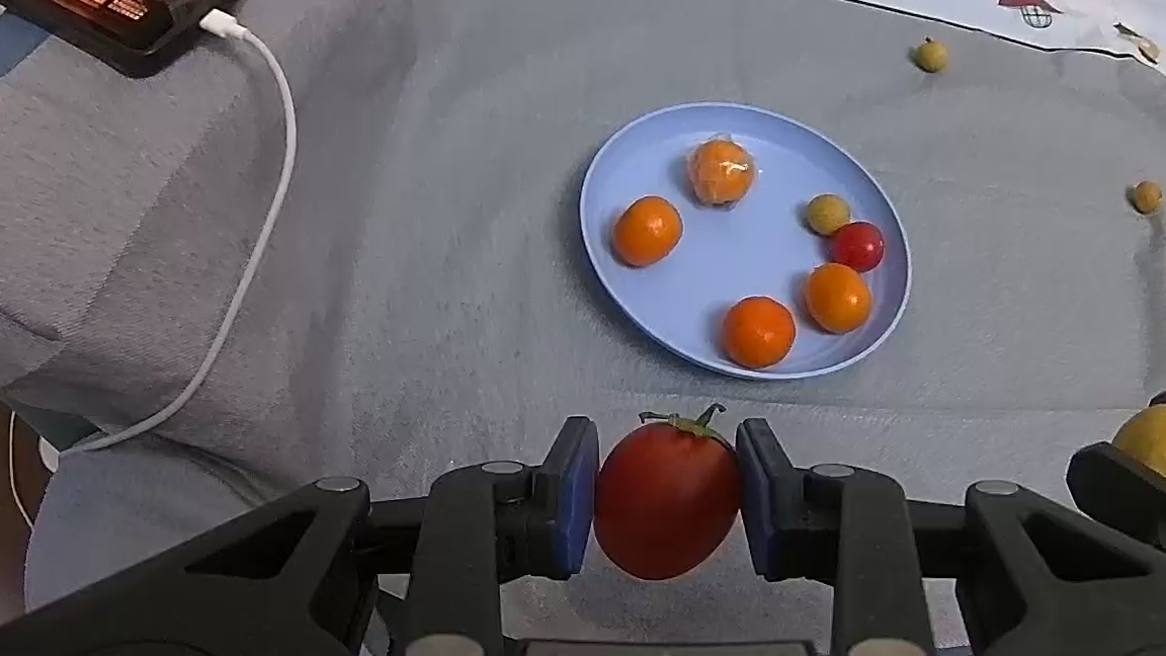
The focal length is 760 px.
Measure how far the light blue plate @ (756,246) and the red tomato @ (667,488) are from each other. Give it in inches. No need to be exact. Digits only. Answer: 13
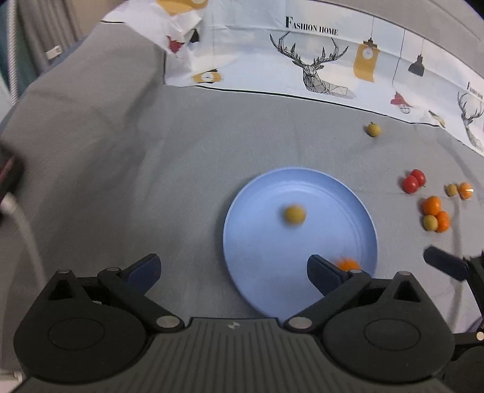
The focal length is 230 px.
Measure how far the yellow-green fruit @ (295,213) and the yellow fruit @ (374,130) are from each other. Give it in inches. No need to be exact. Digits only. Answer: 10
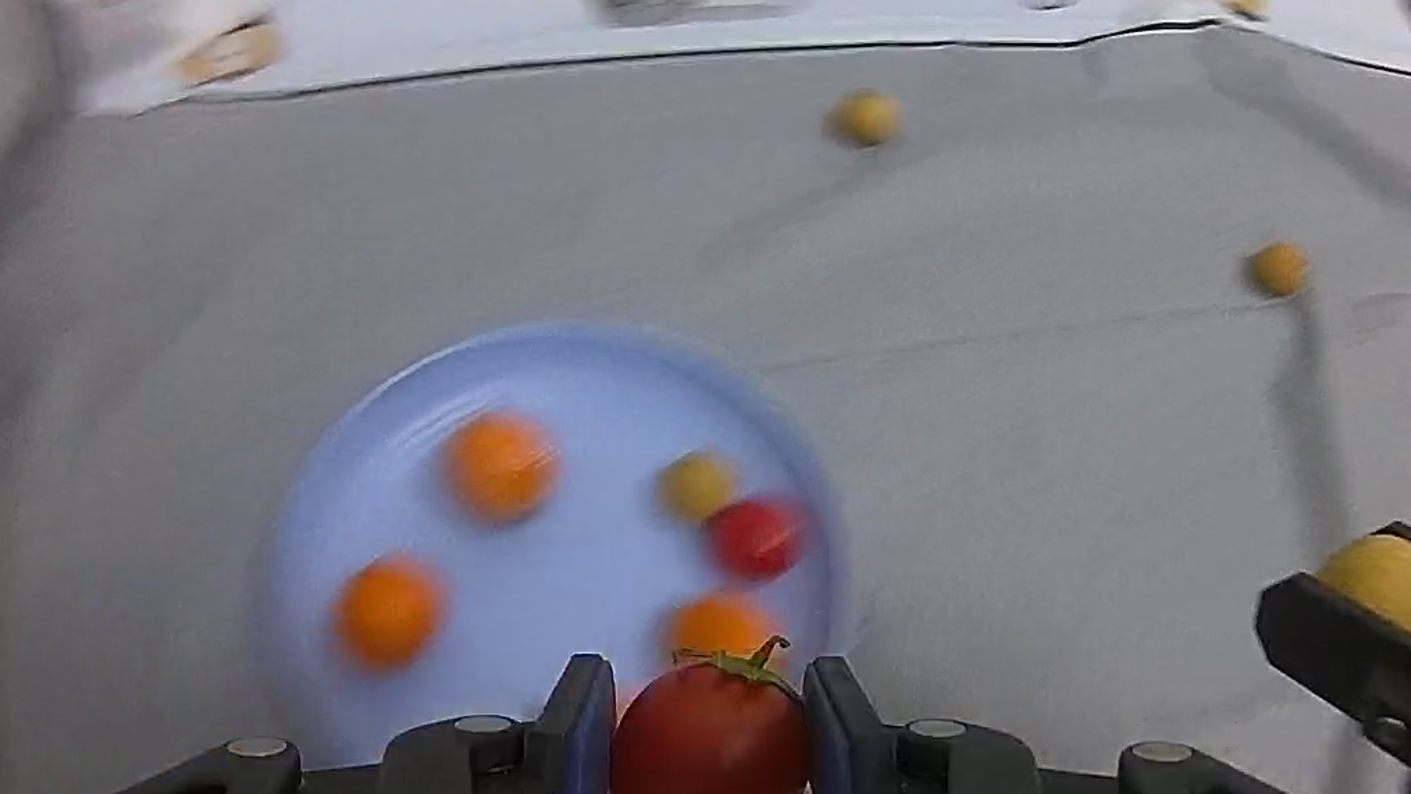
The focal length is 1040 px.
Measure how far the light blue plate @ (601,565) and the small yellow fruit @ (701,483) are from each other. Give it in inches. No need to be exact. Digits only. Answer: 2
